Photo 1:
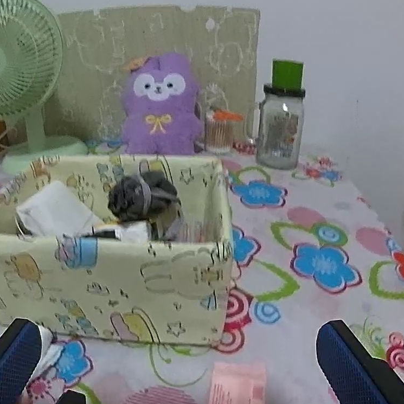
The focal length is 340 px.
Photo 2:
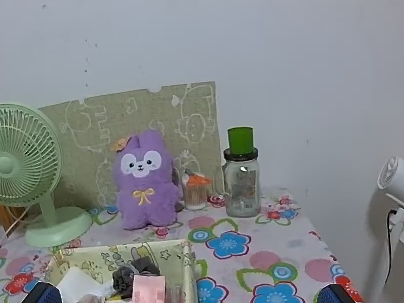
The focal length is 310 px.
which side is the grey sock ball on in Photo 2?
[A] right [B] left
[B]
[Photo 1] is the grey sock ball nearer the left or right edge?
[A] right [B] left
[B]
